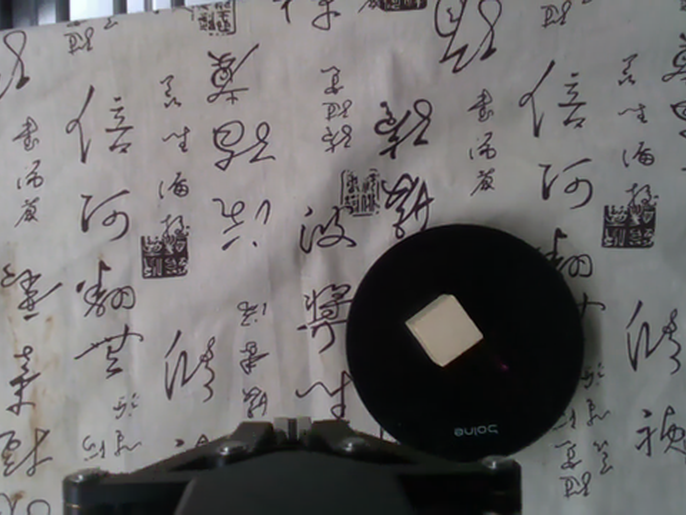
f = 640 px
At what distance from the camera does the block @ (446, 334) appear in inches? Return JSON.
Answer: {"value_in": 15.2}
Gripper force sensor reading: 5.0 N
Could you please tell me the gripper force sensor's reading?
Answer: 5.0 N
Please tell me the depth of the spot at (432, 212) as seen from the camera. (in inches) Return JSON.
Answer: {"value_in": 17.1}
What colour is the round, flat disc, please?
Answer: Black
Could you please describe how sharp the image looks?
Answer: The image looks slightly soft, though the main shapes are still clear.
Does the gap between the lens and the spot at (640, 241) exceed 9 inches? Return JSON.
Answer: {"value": true}
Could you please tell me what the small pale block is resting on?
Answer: The small pale block is resting on a round, flat disc.
